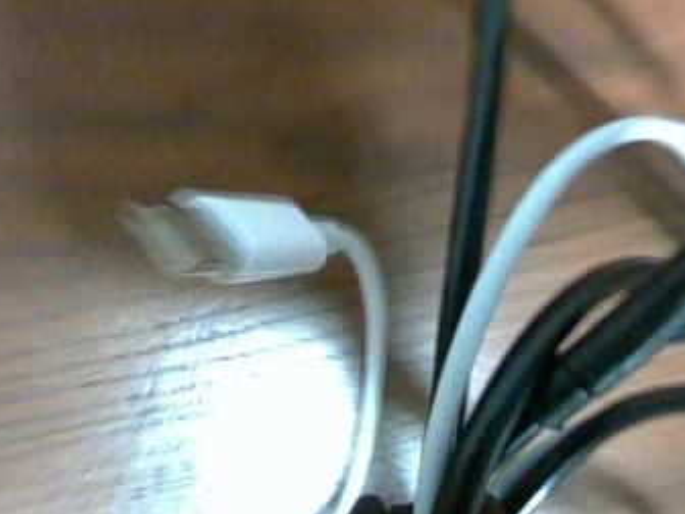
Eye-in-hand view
the spot at pixel (141, 459) camera distance (centimeters) = 12.2
camera depth of the spot at pixel (655, 27) (centimeters) = 11.1
camera-nearest of the spot at pixel (15, 90) and the spot at pixel (408, 351) = spot at pixel (15, 90)
the spot at pixel (457, 262) camera distance (centimeters) = 11.7
